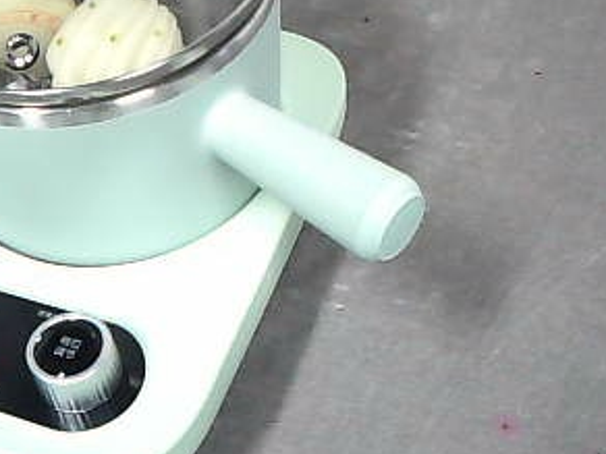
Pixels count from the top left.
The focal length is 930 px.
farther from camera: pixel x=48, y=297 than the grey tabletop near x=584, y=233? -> No.
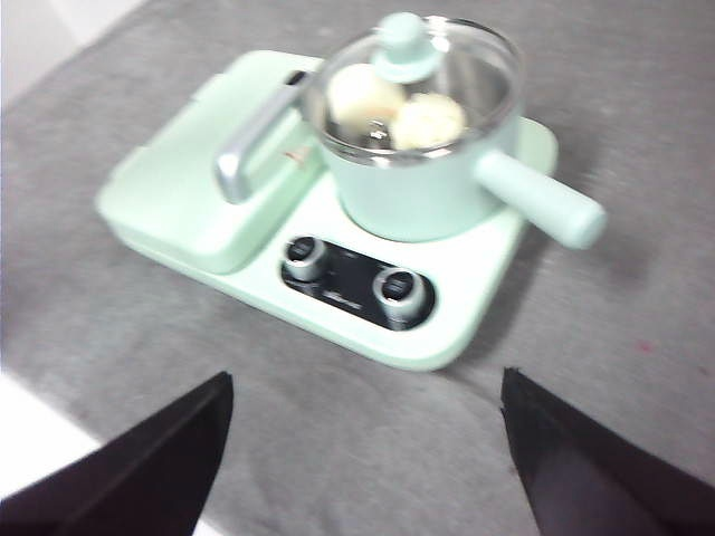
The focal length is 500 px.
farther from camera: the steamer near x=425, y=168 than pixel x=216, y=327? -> No.
